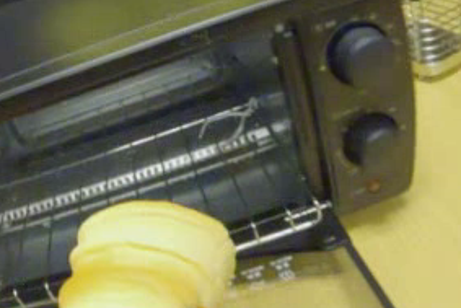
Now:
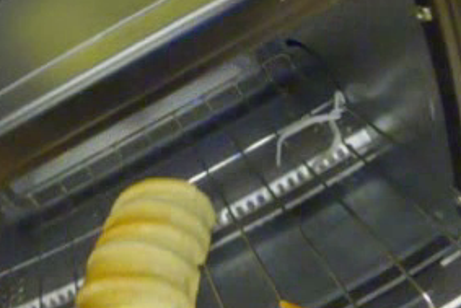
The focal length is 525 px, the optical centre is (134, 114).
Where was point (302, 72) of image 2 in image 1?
[239, 81]
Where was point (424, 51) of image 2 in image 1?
[280, 81]
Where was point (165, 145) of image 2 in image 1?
[135, 117]
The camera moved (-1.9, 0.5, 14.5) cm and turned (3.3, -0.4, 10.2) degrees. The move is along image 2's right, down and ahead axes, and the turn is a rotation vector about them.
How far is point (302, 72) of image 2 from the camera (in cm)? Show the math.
In image 1: (239, 81)
Lens distortion: too large to triangulate
Depth ≈ 32.8 cm
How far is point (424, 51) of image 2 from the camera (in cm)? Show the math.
In image 1: (280, 81)
Lens distortion: too large to triangulate
Depth ≈ 17.0 cm
